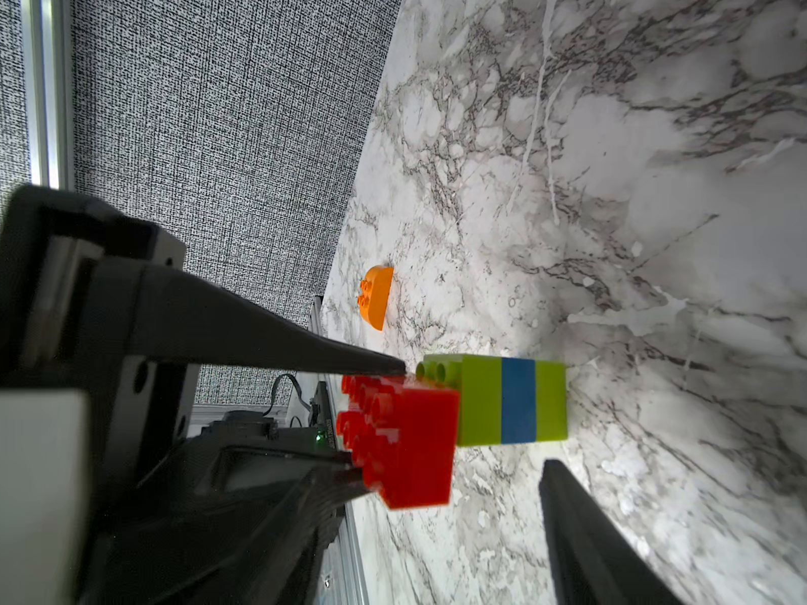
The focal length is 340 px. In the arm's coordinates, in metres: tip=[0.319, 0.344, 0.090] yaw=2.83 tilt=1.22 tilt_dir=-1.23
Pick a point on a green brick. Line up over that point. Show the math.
Green brick: pixel (551, 372)
Spot straight below the gripper: (607, 474)
Gap right in the picture ≈ -0.012 m
Gap up in the picture ≈ 0.037 m
Picture right, in the arm's axes = (cos(yaw), sin(yaw)) = (cos(2.83), sin(2.83)) = (-0.952, 0.307)
Picture up, in the arm's axes = (-sin(yaw), cos(yaw)) = (-0.307, -0.952)
Move = gap right × picture right + gap up × picture up = -0.012 × (-0.952, 0.307) + 0.037 × (-0.307, -0.952) = (0.000, -0.039) m
New position = tip + move = (0.319, 0.344) + (0.000, -0.039) = (0.319, 0.305) m
Length of the move = √(0.000² + (-0.039)²) = 0.039 m
Lined up already (within 0.02 m)? 0.039 ≥ 0.02, so no
